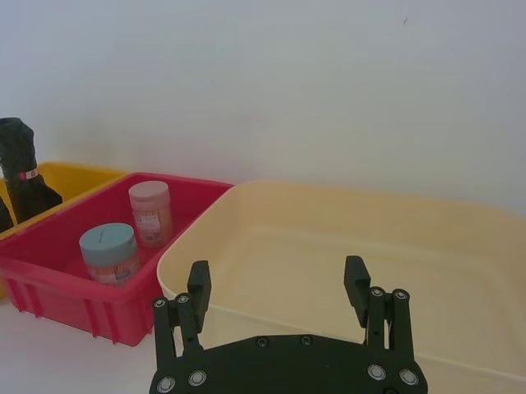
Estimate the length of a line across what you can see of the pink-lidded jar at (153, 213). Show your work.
Physical span ~ 4.5 cm
Endpoints: (134, 217), (170, 211)
Apparent span = sqrt((170 - 134)**2 + (217 - 211)**2) = 36 px
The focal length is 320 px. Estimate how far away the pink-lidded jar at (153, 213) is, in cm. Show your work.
Depth = focal length * physical span / apparent span = 320 * 4.5 / 36 = 40.0 cm
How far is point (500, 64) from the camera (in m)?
0.355
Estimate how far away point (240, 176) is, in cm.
50.4
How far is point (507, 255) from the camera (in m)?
0.384
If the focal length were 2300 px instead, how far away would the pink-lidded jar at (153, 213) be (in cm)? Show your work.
Depth = focal length * physical span / apparent span = 2300 * 4.5 / 36 = 287.5 cm
